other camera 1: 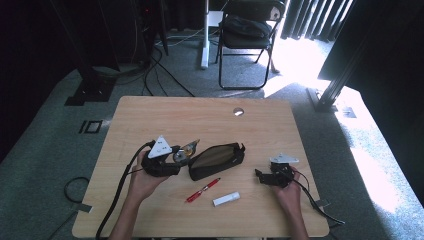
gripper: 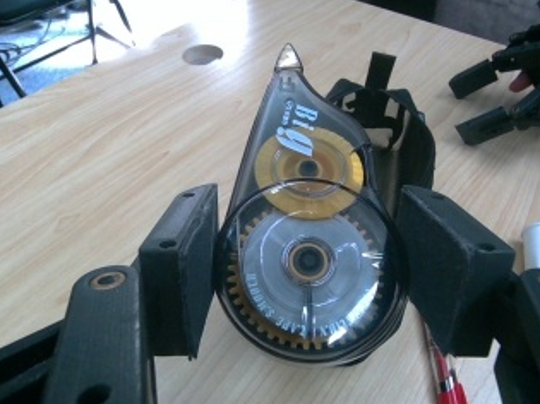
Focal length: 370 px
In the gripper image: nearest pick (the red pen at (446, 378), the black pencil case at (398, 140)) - The red pen
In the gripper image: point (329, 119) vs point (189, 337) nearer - Point (189, 337)
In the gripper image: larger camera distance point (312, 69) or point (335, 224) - Point (312, 69)
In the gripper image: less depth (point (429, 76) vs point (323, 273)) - Point (323, 273)
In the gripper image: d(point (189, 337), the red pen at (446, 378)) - 18.1 cm
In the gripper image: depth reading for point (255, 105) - 37.5 cm
